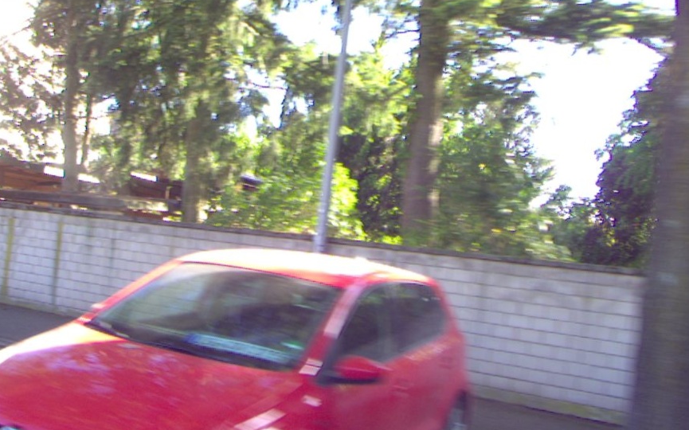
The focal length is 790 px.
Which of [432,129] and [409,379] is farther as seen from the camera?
[432,129]

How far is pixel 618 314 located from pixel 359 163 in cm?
1439

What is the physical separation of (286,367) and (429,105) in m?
6.02

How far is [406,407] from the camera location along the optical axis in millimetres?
4439

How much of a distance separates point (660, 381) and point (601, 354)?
10.8ft

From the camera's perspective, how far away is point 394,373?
434 centimetres

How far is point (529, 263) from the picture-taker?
8028mm

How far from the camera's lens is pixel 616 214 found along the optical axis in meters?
18.6

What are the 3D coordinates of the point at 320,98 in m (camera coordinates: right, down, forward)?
(-0.41, -1.76, 12.56)

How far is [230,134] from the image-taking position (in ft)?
32.2

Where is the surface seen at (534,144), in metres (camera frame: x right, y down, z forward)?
(1.95, -0.70, 8.54)

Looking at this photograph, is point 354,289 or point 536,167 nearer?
point 354,289

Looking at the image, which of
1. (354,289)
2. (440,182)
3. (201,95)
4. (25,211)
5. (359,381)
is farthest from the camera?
(25,211)

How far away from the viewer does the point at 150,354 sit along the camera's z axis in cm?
355

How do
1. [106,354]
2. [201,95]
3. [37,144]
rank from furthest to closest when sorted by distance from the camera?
[37,144], [201,95], [106,354]

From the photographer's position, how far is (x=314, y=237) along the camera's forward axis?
9023 mm

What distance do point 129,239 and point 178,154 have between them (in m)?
4.08

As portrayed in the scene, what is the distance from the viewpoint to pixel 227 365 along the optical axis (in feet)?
11.5

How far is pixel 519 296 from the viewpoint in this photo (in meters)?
8.07

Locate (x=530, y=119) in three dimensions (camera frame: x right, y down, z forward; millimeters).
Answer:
(1922, -945, 8552)

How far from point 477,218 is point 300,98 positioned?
497cm

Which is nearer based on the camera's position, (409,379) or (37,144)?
(409,379)

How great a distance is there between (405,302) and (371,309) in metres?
0.41
